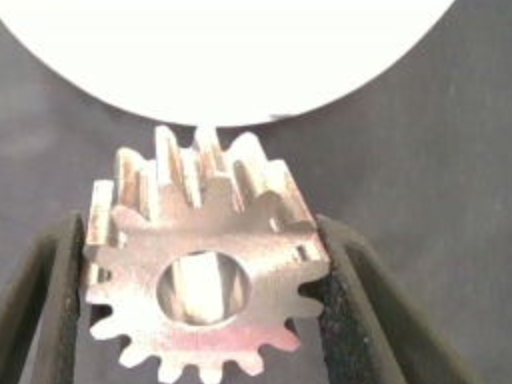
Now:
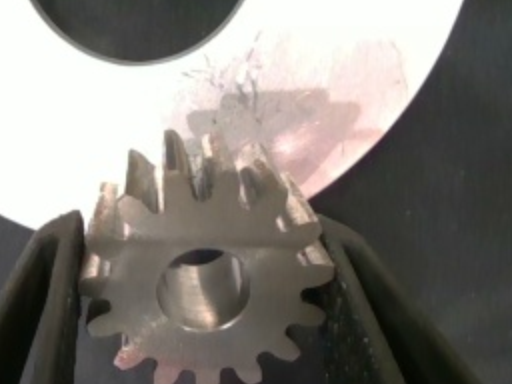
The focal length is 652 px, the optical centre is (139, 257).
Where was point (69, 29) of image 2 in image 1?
out of view
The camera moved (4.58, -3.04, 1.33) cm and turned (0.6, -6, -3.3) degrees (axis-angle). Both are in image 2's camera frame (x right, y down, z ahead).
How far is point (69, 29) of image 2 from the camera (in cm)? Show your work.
In image 1: out of view, so can't triangulate
Depth by eye ≈ 15.0 cm
